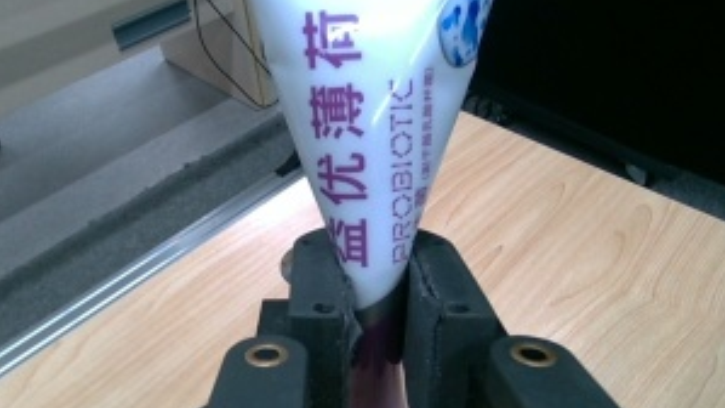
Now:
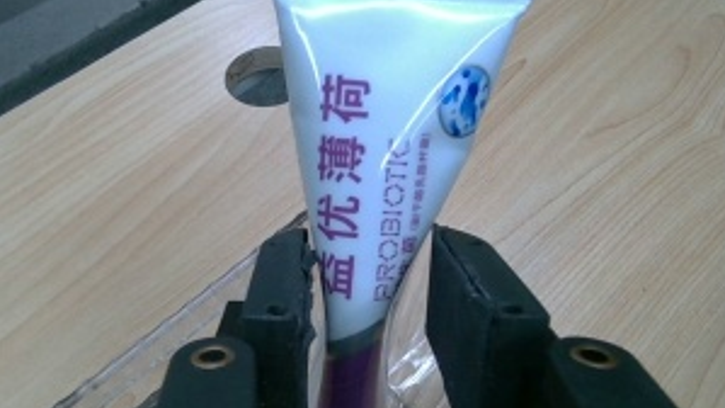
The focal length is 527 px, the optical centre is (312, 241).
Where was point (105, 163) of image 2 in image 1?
[196, 335]
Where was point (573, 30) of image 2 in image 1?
[536, 221]
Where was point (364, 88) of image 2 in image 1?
moved
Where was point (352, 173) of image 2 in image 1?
moved
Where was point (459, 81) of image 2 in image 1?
moved
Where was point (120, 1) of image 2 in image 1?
[166, 164]
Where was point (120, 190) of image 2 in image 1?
[208, 356]
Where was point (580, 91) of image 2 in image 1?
[544, 269]
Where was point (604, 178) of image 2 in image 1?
[566, 337]
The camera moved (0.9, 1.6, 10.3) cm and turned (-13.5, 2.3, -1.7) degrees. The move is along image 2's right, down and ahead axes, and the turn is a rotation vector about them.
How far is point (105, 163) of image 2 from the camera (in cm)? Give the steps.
Match in image 1: (196, 335)
Lens distortion: small
Without the rotation = (196, 335) rotated by (13.5, -2.3, 1.7) degrees = (174, 206)
Shift in x = 174 − 105 = 69 px
Pixels from centre = 174 − 312 = -138 px
Depth = (focal length × move right − pixels from centre × move ahead) ÷ shift = (527 × 0.9 − (-138) × 10.3) ÷ 69 = (474.3 − (-1421.4)) ÷ 69 = 1895.7 ÷ 69 = 27.5 cm
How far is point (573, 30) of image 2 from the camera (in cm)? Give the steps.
Match in image 1: (536, 221)
Lens distortion: small
Without the rotation = (536, 221) rotated by (13.5, -2.3, 1.7) degrees = (521, 101)
Shift in y = 101 − 30 = 71 px
Pixels from centre = 101 − 241 = -140 px
Depth = (focal length × move down − pixels from centre × move ahead) ÷ shift = (527 × 1.6 − (-140) × 10.3) ÷ 71 = (843.2 − (-1442)) ÷ 71 = 2285.2 ÷ 71 = 32.2 cm
